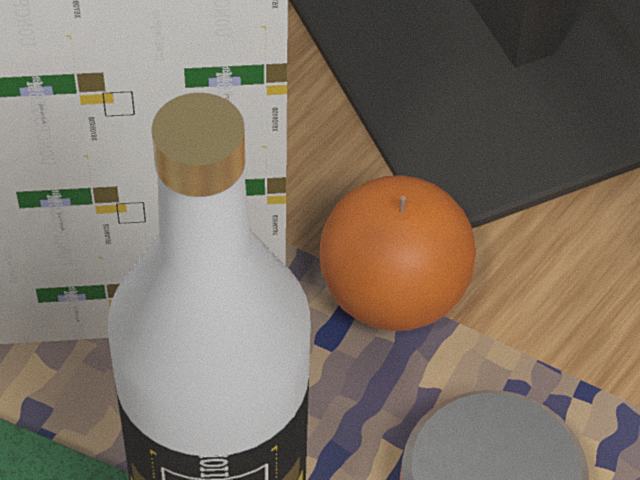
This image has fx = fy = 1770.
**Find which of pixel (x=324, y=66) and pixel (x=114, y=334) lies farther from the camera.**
Pixel (x=324, y=66).

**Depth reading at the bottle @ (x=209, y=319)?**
Roughly 62 cm.

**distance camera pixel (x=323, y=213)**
Roughly 92 cm.

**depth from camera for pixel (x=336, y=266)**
Roughly 84 cm.

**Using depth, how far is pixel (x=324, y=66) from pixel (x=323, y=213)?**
Roughly 10 cm.

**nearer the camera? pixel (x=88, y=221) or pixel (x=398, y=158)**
Pixel (x=88, y=221).

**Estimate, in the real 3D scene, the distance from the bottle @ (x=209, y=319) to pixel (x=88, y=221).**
Roughly 19 cm.

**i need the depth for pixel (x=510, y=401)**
Roughly 82 cm.

